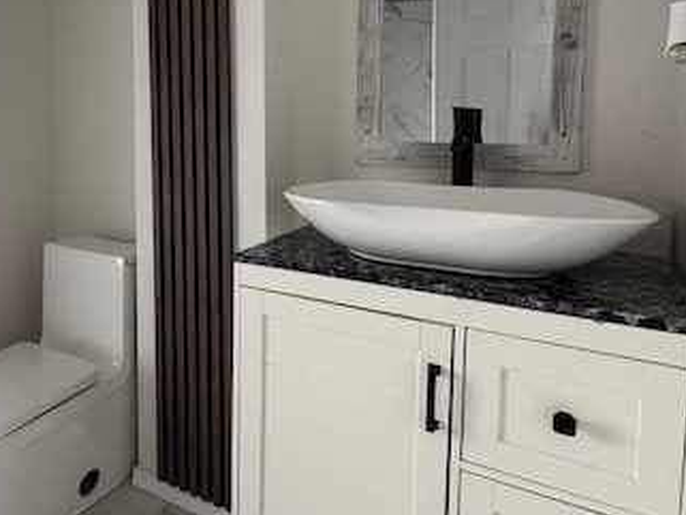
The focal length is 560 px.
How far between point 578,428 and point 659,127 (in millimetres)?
756

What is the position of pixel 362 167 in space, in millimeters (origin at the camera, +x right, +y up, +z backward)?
(42, 272, -1674)

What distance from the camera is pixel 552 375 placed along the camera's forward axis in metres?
1.08

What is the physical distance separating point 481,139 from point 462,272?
0.51 m

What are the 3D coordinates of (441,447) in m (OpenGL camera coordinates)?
(0.16, -0.33, -1.17)

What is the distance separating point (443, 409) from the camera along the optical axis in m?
1.16

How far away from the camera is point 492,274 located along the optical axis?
1.18m

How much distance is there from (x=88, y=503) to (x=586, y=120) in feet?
5.99

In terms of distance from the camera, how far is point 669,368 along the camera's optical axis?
1.02 m

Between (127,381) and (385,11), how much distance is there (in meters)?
1.44

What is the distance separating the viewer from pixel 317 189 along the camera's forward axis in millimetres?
1430

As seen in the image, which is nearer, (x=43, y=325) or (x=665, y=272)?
(x=665, y=272)

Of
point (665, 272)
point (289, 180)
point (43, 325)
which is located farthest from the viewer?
point (43, 325)

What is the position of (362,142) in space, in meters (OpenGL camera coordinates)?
(0.04, 0.34, -1.65)

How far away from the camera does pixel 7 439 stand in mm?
1462

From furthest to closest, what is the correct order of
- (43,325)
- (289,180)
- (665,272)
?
(43,325) > (289,180) > (665,272)

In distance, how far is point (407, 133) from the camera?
1.61 meters

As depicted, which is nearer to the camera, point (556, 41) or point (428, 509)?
point (428, 509)

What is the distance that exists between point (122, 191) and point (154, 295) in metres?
0.49

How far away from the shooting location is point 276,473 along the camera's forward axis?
134cm

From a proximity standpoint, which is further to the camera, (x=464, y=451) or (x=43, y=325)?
(x=43, y=325)

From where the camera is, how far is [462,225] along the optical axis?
3.54 ft

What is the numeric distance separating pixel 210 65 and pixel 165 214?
489 mm
